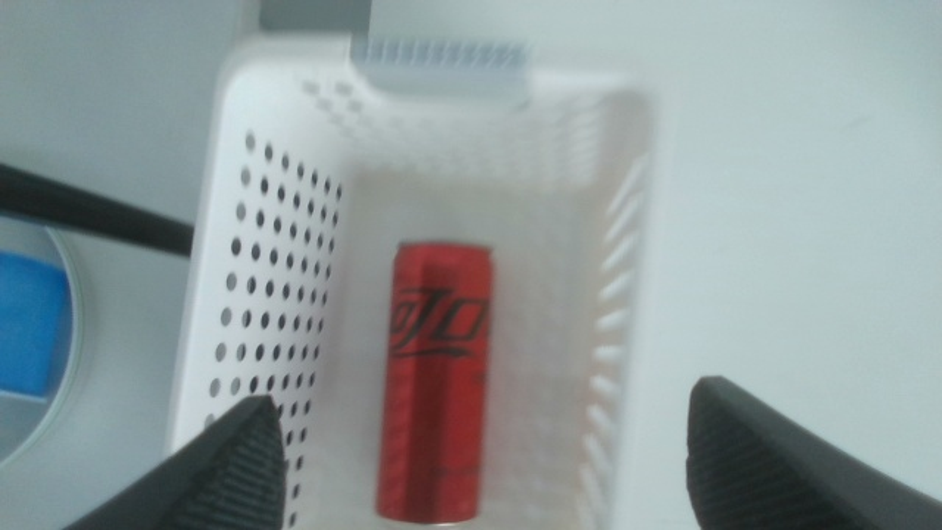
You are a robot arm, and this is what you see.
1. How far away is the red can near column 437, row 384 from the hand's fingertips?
19.9cm
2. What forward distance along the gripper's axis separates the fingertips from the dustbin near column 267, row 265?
17.9cm
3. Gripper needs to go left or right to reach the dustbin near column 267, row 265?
left
